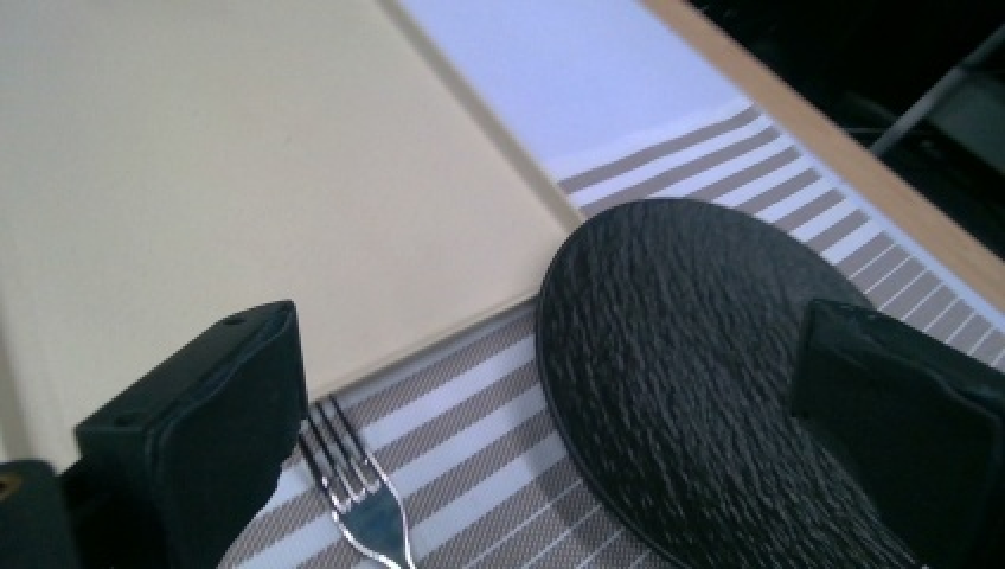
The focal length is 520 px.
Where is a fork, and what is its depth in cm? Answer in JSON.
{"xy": [356, 499], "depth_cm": 20.0}
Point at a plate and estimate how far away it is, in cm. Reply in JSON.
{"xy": [712, 392], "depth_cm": 25.7}
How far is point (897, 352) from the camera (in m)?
0.072
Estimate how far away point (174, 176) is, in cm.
26.4
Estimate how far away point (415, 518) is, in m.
0.201
